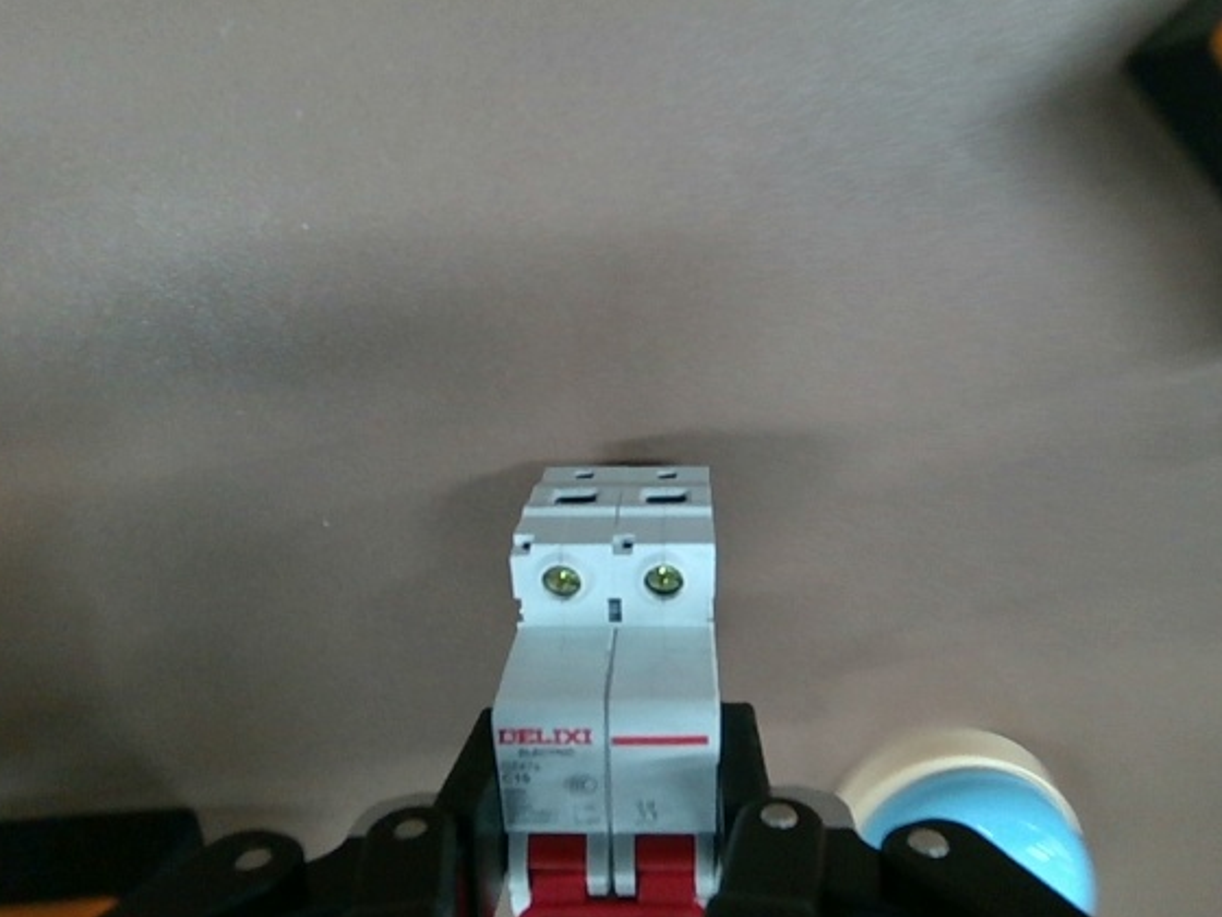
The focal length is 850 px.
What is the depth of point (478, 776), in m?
0.13
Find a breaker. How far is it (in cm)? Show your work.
Pixel: (605, 717)
Edge pixels: (494, 709), (719, 709)
Apparent size = 719 - 494 = 225 px
Actual size ≈ 3.6 cm
Distance = focal length × actual size / apparent size = 850 × 3.6 / 225 = 13.6 cm
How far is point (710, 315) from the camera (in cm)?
19.5
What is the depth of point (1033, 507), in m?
0.21
